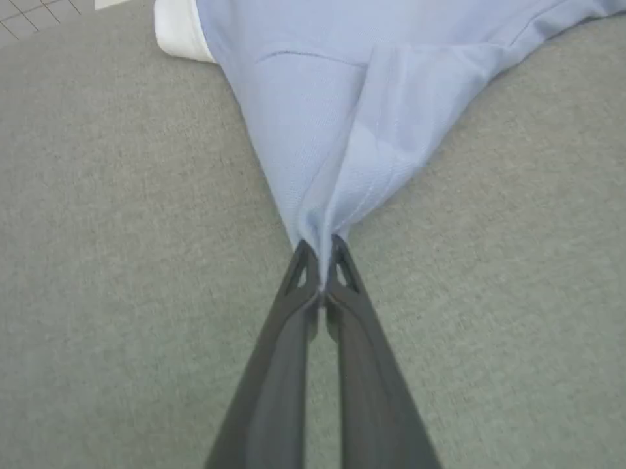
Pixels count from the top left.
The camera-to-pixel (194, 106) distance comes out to 18.7 cm.
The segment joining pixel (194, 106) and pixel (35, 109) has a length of 11.6 cm.
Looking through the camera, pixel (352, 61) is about 16.6 cm away.
